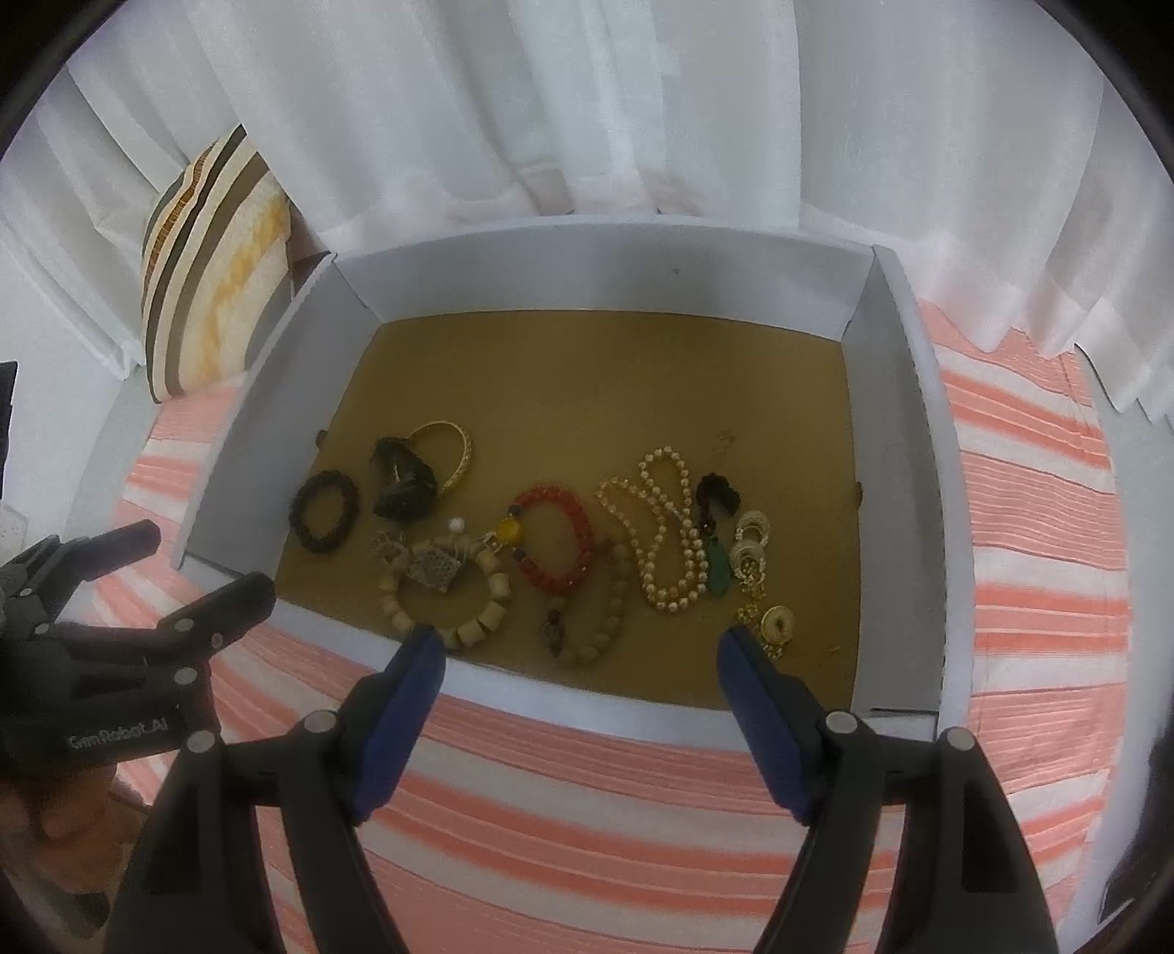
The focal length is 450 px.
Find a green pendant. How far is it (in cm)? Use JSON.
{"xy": [719, 581], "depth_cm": 25.8}
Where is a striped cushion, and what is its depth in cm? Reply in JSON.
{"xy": [234, 269], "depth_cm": 36.0}
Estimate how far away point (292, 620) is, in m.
0.193
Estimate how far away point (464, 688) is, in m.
0.168
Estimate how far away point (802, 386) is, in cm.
30.4
